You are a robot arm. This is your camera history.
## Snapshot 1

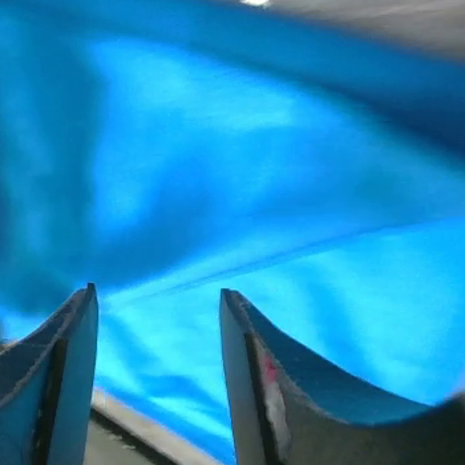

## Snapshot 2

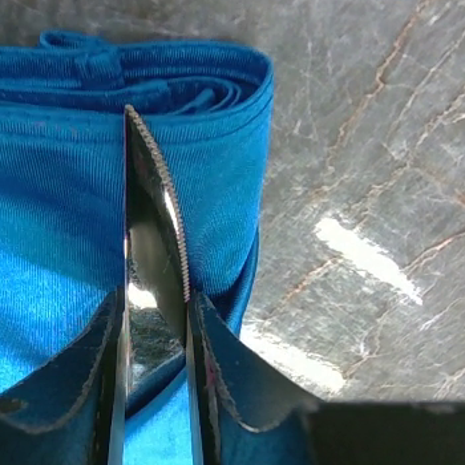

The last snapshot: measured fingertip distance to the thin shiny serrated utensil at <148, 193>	3.7 cm.
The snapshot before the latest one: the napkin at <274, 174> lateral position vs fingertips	4.1 cm to the right.
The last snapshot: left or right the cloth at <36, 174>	Left.
